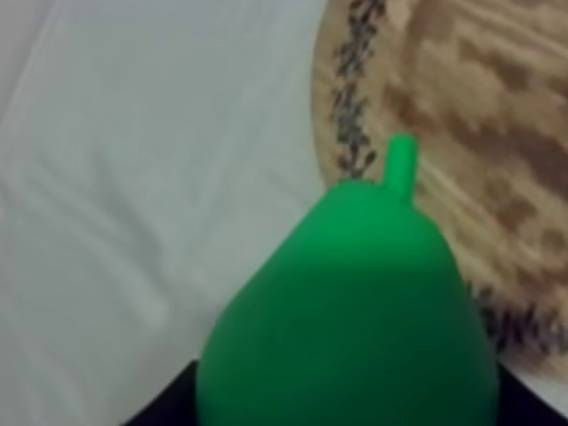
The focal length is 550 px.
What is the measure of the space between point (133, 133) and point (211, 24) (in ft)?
0.308

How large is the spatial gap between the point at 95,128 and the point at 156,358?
0.175 metres

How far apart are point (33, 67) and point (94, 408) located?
0.270 metres

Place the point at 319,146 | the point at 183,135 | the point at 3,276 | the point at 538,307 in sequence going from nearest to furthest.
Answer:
the point at 538,307 → the point at 319,146 → the point at 183,135 → the point at 3,276

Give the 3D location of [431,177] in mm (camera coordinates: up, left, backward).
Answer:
(20, -81, -295)

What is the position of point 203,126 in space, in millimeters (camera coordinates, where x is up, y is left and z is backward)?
(57, 53, -356)

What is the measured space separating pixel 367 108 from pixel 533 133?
95 millimetres

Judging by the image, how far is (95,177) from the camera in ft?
1.286

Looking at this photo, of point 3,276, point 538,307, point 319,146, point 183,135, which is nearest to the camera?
point 538,307

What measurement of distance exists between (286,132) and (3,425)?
375 mm

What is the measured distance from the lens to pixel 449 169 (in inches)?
11.49

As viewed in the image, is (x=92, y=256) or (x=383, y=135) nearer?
(x=383, y=135)

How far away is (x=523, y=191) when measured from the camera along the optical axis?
0.277 metres

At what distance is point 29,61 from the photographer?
1.273ft

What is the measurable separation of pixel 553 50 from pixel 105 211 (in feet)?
1.037

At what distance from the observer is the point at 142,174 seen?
1.230ft

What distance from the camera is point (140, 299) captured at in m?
0.371

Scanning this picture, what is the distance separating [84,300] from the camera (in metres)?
0.393

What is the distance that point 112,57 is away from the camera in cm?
39.0

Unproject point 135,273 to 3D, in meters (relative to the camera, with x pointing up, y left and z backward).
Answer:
(-0.042, 0.105, -0.374)

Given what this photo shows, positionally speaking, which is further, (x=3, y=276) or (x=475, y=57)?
(x=3, y=276)

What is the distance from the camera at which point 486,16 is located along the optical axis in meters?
0.284

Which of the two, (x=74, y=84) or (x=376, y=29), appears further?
(x=74, y=84)
